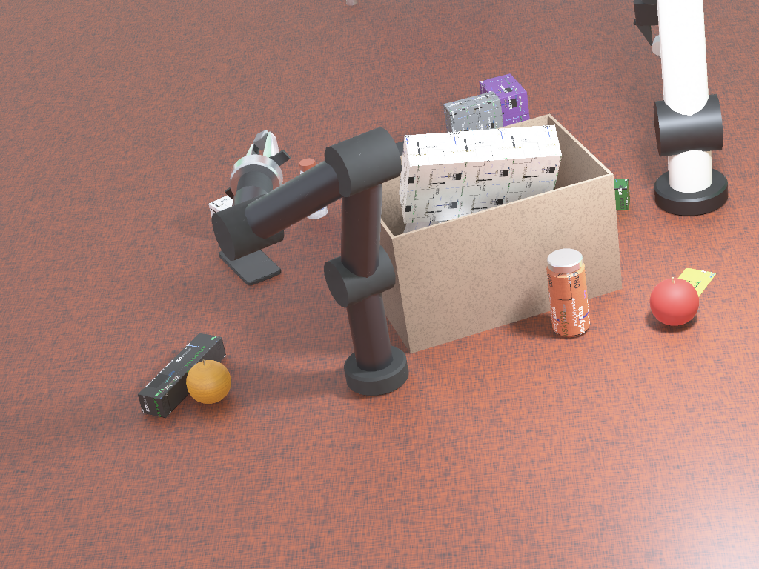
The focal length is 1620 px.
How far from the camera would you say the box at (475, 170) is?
approximately 2.56 m

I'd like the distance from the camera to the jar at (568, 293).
approximately 2.57 m

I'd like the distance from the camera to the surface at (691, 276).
approximately 2.72 m

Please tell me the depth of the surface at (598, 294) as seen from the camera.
approximately 2.71 m

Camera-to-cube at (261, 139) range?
approximately 2.63 m

